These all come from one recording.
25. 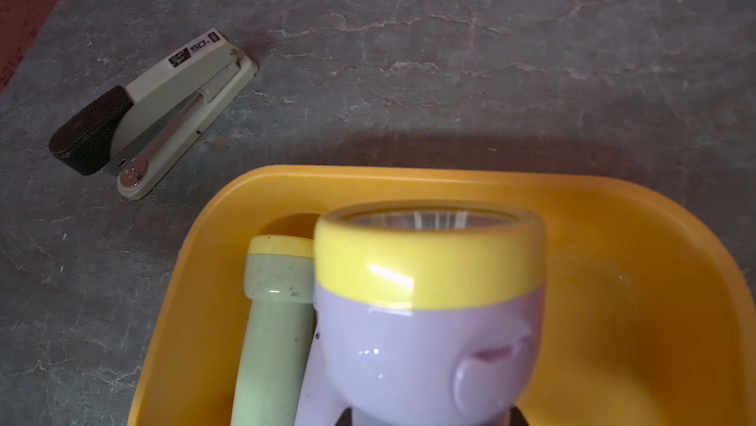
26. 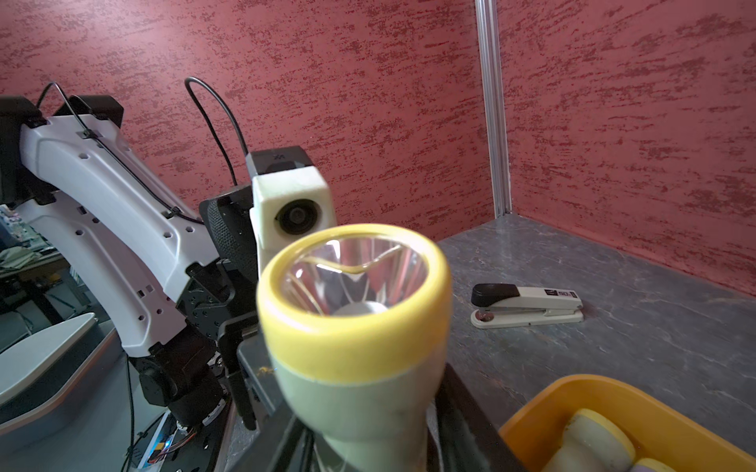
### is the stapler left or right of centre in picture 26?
right

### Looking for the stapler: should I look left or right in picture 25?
left

